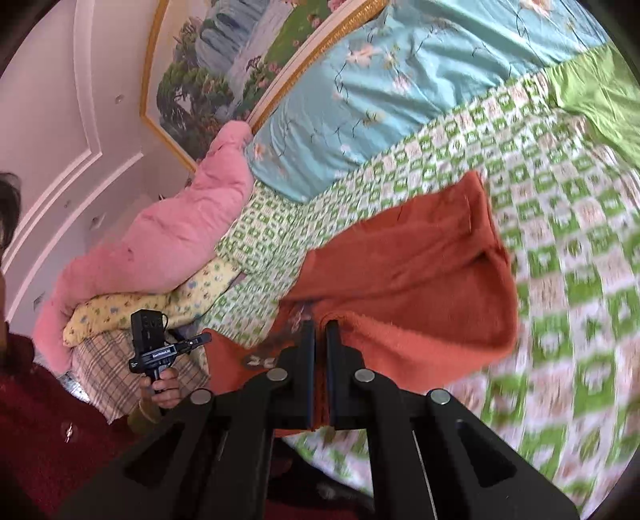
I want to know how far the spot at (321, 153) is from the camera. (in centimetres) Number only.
73.7
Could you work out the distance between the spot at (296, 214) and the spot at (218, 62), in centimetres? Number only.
86.8
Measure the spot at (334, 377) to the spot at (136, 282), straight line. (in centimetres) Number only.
87.8
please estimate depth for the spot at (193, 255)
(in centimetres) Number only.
83.0
